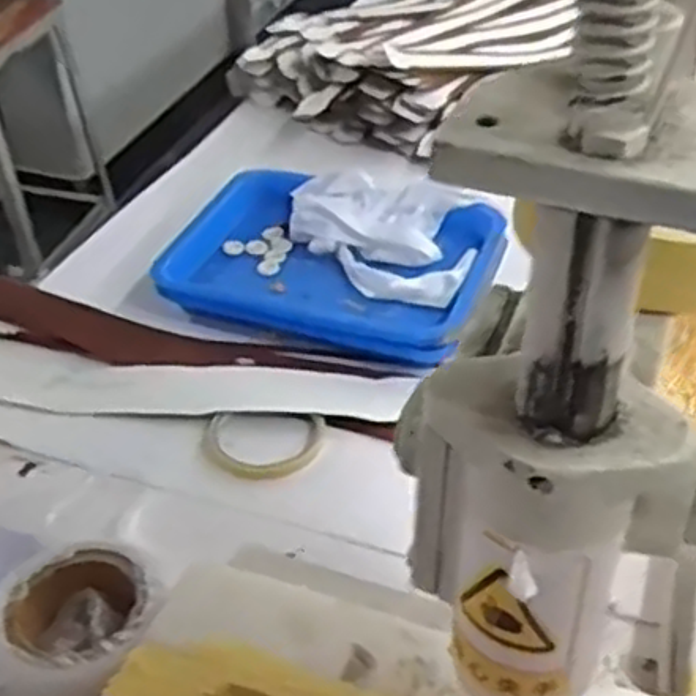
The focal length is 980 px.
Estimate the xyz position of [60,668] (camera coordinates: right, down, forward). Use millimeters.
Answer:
(-156, 175, 554)

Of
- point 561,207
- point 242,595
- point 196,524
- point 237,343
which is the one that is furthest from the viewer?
point 237,343

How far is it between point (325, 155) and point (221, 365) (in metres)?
0.403

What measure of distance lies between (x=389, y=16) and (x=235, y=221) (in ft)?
1.301

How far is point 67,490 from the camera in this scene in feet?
2.354

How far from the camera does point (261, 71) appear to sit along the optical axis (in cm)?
109.8

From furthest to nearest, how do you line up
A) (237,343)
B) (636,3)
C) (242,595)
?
(237,343) > (242,595) > (636,3)

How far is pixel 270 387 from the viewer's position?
772 mm

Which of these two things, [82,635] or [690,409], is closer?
[82,635]

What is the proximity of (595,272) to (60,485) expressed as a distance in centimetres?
55.2

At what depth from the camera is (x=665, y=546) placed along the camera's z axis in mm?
357

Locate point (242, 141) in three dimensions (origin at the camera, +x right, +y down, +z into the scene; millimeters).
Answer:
(-120, -237, 1129)

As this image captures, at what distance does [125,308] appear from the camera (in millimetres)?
836

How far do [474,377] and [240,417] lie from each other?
459 mm

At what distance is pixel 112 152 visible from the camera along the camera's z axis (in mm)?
2033

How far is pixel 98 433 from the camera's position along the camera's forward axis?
0.755m

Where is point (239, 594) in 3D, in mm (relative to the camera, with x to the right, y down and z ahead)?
(-62, 142, 575)

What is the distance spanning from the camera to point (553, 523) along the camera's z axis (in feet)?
0.971

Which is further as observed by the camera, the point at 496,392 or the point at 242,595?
the point at 242,595

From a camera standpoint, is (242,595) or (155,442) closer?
(242,595)

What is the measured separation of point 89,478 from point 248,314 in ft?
0.638

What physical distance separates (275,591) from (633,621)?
23.6cm

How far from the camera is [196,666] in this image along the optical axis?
531 mm
